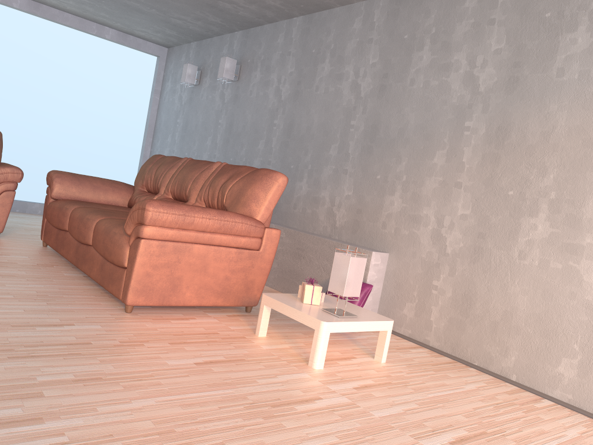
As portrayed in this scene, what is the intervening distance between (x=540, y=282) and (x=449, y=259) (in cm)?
60

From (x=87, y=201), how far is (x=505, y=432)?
142 inches

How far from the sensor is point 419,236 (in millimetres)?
3500

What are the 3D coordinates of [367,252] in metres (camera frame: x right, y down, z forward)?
(0.50, 0.21, 3.61)

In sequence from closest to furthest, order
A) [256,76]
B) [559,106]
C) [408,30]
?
[559,106] < [408,30] < [256,76]

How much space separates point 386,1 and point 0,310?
336cm

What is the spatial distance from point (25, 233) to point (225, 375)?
3.46m

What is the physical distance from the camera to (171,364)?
2.23 meters

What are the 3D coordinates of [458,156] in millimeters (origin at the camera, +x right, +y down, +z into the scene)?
(1054, -426, 3331)

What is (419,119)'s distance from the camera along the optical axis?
361 cm

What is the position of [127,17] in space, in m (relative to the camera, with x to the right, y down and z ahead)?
(-1.94, -2.35, 5.89)

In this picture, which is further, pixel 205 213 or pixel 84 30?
pixel 84 30

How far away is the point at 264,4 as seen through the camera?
4.68 meters

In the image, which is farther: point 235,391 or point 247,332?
point 247,332

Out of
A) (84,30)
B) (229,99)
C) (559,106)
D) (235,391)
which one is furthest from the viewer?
(84,30)

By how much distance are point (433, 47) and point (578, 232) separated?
1625mm

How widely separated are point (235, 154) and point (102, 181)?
4.68 ft

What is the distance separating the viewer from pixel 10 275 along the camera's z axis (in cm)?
321

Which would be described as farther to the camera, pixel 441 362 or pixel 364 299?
pixel 364 299

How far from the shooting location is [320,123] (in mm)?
4414

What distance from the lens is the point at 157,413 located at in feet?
5.77

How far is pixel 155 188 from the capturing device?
438cm

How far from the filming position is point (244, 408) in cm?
193
